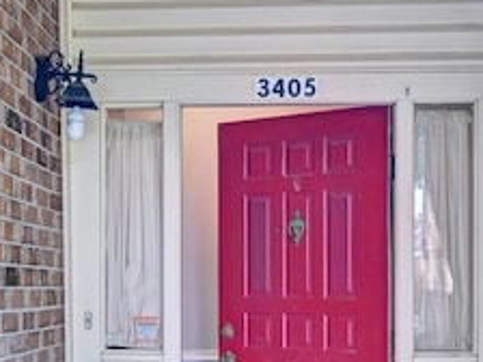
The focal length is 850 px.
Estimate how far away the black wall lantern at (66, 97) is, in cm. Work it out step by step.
Edge pixels: (79, 52), (78, 139)
Actual size ≈ 32.0 cm
Apparent size = √((79 − 78)² + (139 − 52)²) = 87 px
Depth = focal length × actual size ÷ apparent size = 850 × 32.0 ÷ 87 = 312.6 cm
